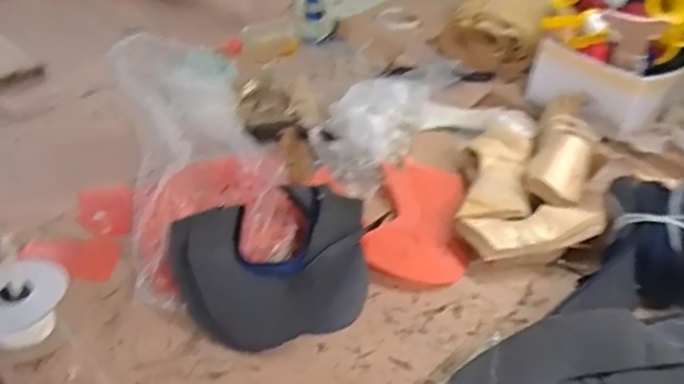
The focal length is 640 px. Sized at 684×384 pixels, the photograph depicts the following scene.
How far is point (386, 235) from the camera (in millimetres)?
719

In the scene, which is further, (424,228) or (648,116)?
(648,116)

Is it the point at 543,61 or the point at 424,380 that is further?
the point at 543,61

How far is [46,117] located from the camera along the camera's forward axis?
3.006 feet

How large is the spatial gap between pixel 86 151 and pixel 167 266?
0.372 meters

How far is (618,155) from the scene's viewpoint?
2.799 feet

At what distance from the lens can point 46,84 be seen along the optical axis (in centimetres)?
97.3

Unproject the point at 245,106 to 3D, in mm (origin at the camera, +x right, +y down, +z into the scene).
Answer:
(-144, -128, 944)

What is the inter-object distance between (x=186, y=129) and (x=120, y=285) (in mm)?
246

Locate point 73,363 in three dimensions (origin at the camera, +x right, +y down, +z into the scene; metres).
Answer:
(-0.248, 0.159, 0.581)

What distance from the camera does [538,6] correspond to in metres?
1.036

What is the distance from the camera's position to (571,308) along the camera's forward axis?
59.5 cm

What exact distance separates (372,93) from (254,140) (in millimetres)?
170

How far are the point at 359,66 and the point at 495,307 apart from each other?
1.773 feet

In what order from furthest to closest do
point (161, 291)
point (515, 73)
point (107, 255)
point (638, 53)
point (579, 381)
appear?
point (515, 73), point (638, 53), point (107, 255), point (161, 291), point (579, 381)

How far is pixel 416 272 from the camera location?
2.269 ft

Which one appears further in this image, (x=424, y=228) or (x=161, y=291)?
(x=424, y=228)

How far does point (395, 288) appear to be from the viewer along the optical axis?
66.8 cm

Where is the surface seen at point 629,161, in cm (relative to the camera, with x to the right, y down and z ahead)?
(37.4, -4.0, 85.3)

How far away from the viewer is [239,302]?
2.040ft

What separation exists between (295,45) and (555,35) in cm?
44.2

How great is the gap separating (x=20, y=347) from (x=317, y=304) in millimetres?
278

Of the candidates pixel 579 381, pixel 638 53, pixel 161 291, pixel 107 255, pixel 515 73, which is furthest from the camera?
pixel 515 73
